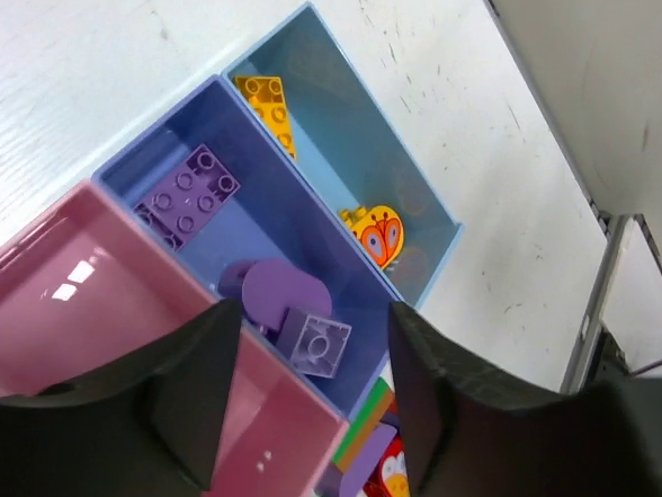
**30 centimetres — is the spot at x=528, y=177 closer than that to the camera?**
no

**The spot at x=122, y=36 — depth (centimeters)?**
24.4 centimetres

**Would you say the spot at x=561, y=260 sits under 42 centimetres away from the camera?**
no

